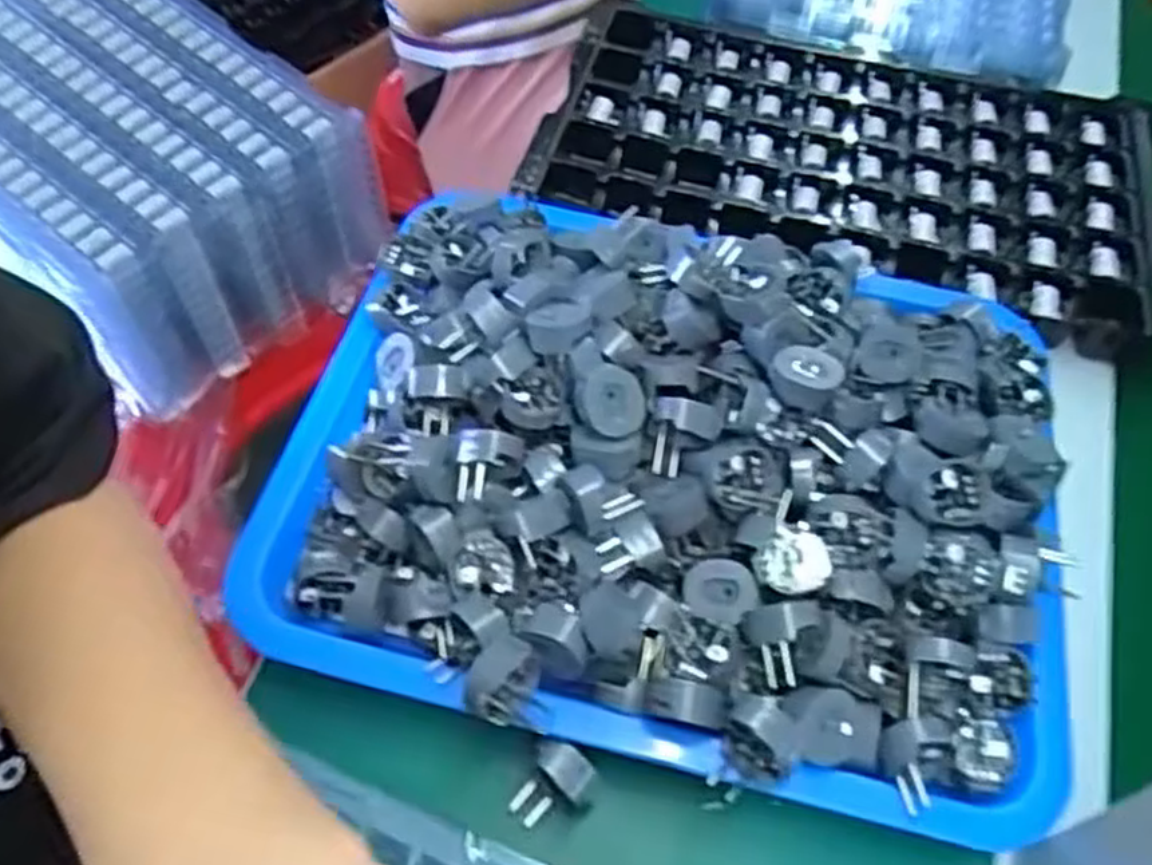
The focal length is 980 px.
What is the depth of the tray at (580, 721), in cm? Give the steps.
Edge pixels: (230, 549), (1075, 775)
True span ≈ 37.3 cm
Span in the image = √((1075 - 230)² + (775 - 549)²) = 875 px
Distance = focal length · true span / span in the image = 980 · 37.3 / 875 = 41.8 cm
